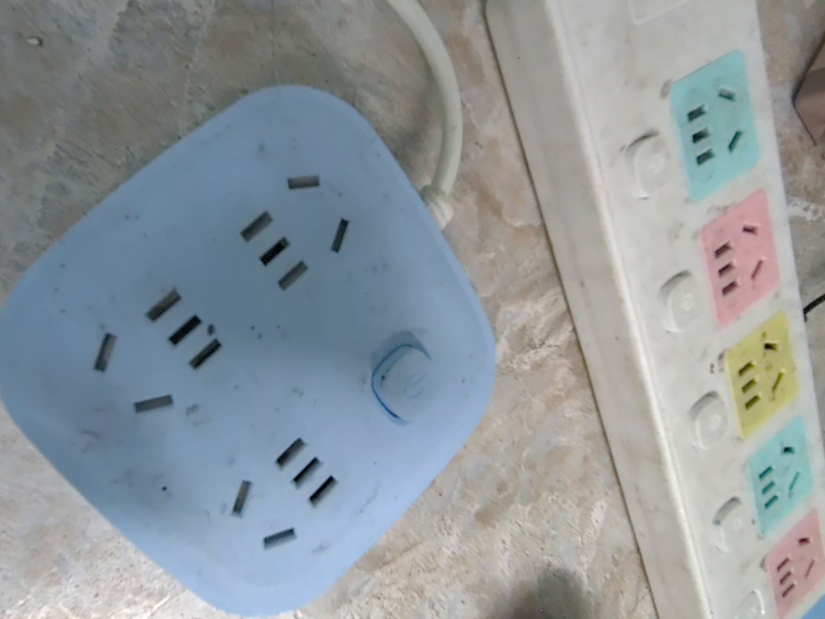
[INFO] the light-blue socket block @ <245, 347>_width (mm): 97
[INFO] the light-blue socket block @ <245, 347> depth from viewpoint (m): 0.12
